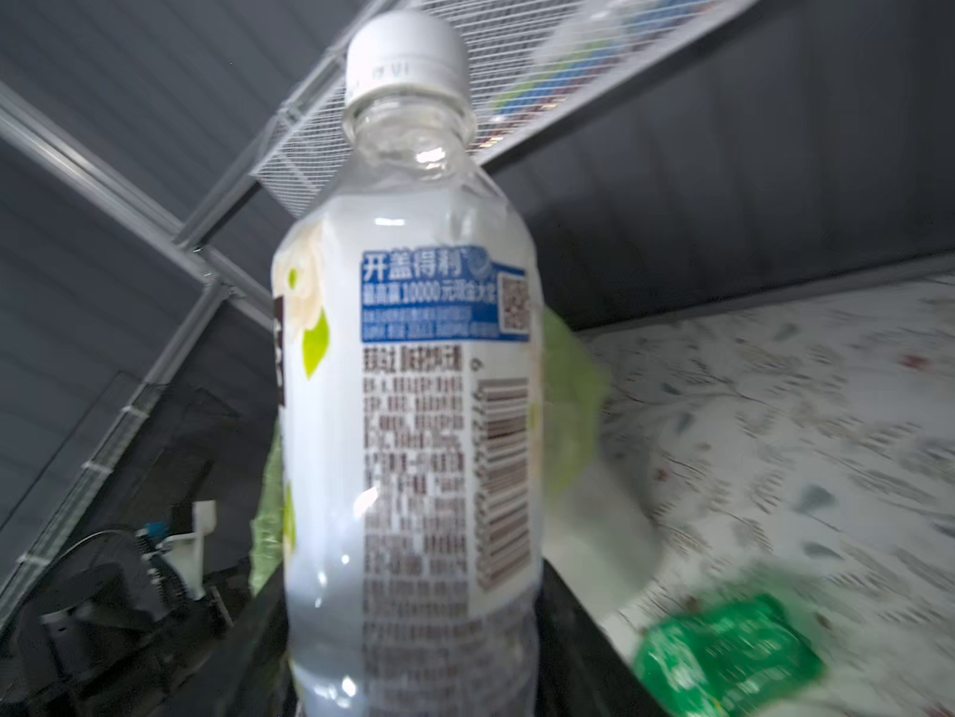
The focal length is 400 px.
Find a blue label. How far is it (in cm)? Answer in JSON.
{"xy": [436, 292], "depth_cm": 6.5}
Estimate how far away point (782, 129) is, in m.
0.346
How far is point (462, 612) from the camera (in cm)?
6.6
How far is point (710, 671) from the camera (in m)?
0.302
